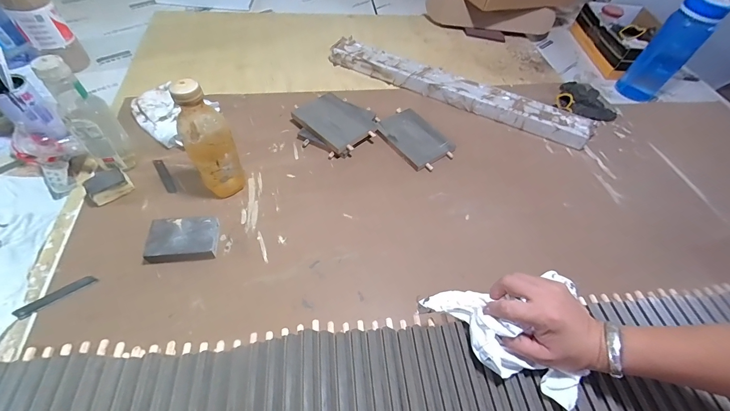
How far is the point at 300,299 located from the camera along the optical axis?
1.625 ft

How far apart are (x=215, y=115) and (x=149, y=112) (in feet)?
0.96

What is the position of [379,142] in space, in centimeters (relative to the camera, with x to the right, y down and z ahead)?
(3.2, -14.1, 72.0)

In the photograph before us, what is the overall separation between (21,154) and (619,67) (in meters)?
1.61

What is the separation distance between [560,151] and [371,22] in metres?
0.69

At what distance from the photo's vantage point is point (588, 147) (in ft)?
2.60

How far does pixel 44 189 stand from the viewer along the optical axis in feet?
1.97

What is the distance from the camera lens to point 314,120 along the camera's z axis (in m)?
0.68

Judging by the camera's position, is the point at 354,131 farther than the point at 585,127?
No

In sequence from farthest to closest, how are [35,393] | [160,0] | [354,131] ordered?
[160,0], [354,131], [35,393]

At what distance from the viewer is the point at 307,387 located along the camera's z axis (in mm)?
340

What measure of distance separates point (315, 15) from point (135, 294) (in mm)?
1006

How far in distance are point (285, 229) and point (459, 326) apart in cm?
32.6

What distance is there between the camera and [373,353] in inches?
14.37

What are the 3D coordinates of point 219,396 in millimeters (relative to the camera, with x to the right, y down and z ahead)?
(-149, 195, 329)

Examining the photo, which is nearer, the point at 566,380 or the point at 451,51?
the point at 566,380

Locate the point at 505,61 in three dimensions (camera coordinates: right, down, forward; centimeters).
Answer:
(45.4, -46.4, 103.5)

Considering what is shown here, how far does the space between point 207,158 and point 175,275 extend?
0.620ft

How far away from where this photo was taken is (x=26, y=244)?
53.1 cm

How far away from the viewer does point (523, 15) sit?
109.9 cm

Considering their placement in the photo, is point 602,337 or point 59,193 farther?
point 59,193

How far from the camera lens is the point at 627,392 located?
35.9 cm

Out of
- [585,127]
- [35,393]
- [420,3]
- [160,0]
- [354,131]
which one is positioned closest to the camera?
[35,393]
